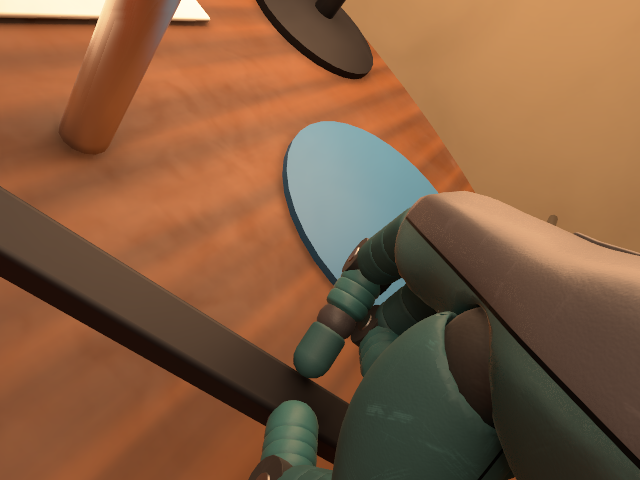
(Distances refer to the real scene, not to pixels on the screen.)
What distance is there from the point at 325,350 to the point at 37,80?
22.2 cm

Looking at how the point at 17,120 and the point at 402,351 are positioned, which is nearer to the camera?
the point at 402,351

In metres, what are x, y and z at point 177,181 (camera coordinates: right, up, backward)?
(-0.085, 0.035, -0.280)

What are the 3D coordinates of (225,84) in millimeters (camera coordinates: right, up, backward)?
(-72, 119, -361)

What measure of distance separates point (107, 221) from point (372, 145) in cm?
26.4

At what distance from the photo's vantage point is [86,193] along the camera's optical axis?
0.782 feet

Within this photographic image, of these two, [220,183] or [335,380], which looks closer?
[335,380]

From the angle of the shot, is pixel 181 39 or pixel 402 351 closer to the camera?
pixel 402 351

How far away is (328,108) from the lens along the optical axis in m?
0.44

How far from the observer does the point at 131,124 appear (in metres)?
0.28

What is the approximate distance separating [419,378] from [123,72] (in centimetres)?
19.8

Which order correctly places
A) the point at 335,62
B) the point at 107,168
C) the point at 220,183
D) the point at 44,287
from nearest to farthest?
the point at 44,287 < the point at 107,168 < the point at 220,183 < the point at 335,62

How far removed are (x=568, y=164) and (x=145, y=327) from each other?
4.770 feet

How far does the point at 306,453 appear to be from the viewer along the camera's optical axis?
0.432 feet

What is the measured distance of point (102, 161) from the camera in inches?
10.03

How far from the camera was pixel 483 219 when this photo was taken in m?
0.10

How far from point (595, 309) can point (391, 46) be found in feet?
5.01

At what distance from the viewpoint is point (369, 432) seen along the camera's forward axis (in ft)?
0.28

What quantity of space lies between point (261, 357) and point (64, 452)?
0.09 meters

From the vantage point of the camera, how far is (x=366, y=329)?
0.16m

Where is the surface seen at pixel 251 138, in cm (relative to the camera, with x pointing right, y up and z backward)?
(-5.0, 7.4, -34.5)

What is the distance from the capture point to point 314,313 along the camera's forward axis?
0.954 ft

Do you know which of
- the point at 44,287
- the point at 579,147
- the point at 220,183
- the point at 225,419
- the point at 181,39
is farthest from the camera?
the point at 579,147
